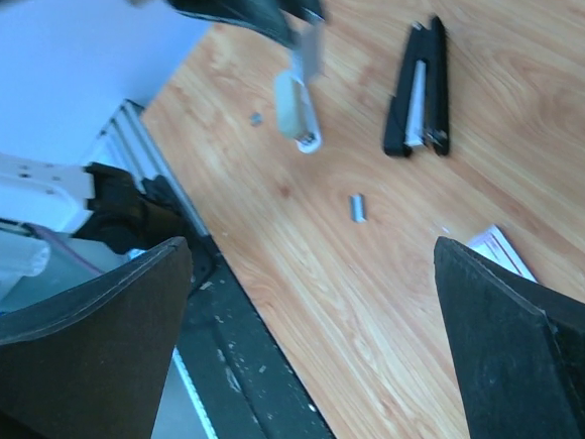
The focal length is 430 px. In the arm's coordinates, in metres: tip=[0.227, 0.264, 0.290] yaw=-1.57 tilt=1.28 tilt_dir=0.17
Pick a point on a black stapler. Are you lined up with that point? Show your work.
Black stapler: at (419, 118)
Going straight down, the gripper lands at: (471, 313)
Gap right in the image ≈ -0.021 m
Gap up in the image ≈ 0.186 m
Image right, in the arm's axes = (cos(yaw), sin(yaw)) = (cos(-1.57), sin(-1.57)) = (0.001, -1.000)
Image up, in the arm's axes = (-sin(yaw), cos(yaw)) = (1.000, 0.001)
Move = gap right · image right + gap up · image up = -0.021 · (0.001, -1.000) + 0.186 · (1.000, 0.001) = (0.186, 0.021) m
New position = tip + move = (0.227, 0.264) + (0.186, 0.021) = (0.413, 0.285) m
Length of the move = √(0.186² + 0.021²) = 0.187 m
Lined up (within 0.02 m)? 0.187 ≥ 0.02, so no
